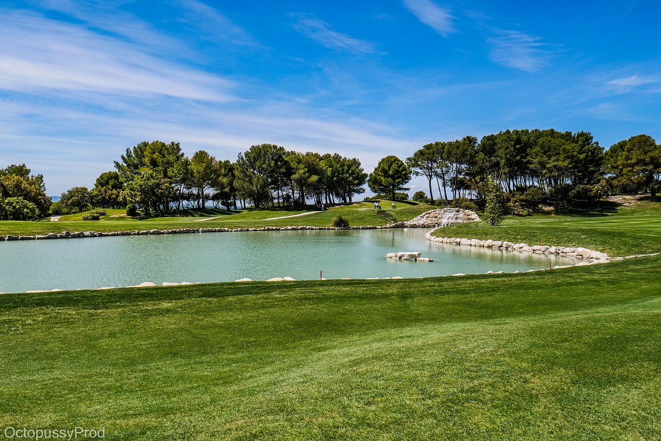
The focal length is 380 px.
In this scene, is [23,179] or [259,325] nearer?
[259,325]

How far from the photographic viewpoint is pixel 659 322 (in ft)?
19.6

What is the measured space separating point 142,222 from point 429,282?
4248cm

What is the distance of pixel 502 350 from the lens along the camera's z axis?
512 centimetres

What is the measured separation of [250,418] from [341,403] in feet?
3.02

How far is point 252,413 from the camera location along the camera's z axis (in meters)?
3.83

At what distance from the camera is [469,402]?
377 centimetres

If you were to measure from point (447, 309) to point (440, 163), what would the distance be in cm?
6269

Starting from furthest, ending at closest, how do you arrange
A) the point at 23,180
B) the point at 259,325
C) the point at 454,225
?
the point at 23,180
the point at 454,225
the point at 259,325

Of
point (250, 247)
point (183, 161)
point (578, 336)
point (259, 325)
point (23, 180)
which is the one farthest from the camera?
point (183, 161)

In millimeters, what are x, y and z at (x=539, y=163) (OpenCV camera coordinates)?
(30517, -8231, 55594)

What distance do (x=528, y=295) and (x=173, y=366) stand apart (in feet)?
29.2

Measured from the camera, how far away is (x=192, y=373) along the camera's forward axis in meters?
5.18

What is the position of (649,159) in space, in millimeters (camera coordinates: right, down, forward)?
(46506, -8942, 55656)

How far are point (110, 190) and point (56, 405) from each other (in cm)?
7995

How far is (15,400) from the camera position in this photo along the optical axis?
4.29 meters

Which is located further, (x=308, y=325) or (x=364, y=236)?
(x=364, y=236)

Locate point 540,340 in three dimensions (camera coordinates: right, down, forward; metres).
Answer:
(3.01, 1.72, 5.47)

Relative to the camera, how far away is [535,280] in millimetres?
12266

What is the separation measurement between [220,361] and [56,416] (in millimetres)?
2127

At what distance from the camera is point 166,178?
64.5 metres

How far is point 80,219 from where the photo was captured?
175 ft

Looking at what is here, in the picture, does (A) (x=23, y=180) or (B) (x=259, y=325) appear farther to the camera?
(A) (x=23, y=180)
